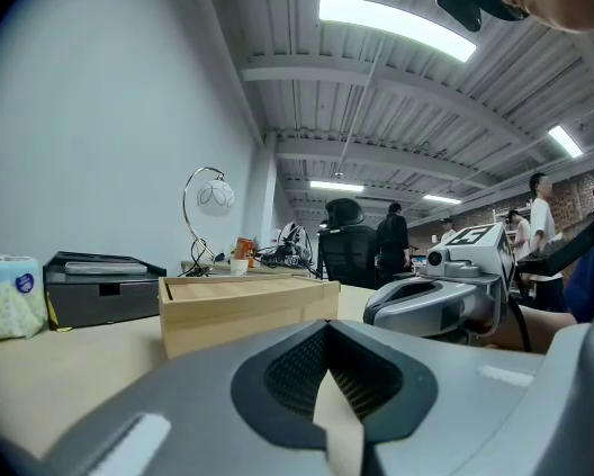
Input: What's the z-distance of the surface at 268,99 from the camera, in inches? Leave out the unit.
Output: 93.9
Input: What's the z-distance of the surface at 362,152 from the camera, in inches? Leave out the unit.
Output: 122.8
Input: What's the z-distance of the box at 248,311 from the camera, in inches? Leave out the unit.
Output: 6.2
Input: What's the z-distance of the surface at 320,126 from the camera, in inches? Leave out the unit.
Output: 114.4
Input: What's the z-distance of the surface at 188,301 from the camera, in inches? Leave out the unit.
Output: 4.8
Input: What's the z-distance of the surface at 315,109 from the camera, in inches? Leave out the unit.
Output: 98.5
